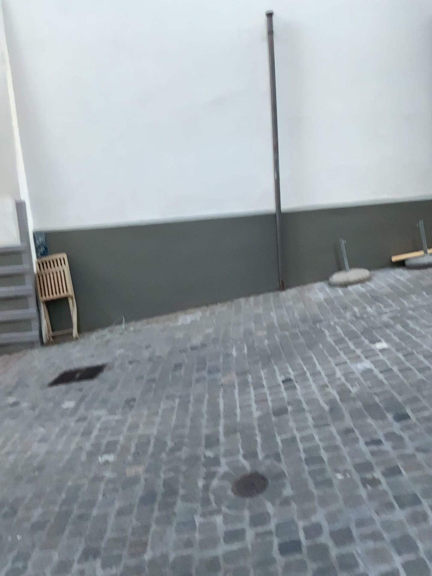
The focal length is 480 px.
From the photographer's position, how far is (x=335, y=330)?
414cm

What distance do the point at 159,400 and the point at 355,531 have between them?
1912 millimetres

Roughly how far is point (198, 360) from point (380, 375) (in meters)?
1.69

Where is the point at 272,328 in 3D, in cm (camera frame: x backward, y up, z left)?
(-463, -45, -55)

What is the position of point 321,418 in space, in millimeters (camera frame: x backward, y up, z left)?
(-2762, -789, -615)

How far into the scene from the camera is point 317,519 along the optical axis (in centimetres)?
201

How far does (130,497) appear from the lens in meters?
2.44

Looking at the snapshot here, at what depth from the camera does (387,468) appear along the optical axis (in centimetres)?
222

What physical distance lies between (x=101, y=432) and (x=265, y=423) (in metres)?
1.16

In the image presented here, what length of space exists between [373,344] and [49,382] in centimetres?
296

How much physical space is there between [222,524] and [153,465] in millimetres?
696

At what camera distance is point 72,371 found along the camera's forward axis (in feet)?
15.6

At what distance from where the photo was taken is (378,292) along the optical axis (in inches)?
193

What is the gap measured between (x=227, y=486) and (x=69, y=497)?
0.88 metres

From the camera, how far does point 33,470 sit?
295cm

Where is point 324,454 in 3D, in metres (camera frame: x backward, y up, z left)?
(-2.43, -0.88, -0.55)

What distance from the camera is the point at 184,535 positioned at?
6.85ft

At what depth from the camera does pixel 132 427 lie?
321cm
